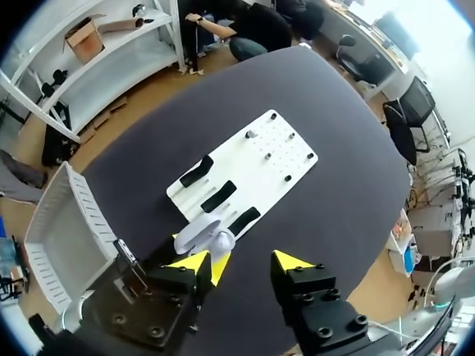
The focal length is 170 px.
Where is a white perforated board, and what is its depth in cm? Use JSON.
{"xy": [241, 163], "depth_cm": 33.8}
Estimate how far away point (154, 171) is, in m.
0.311
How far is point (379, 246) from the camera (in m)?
0.373
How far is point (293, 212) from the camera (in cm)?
34.4
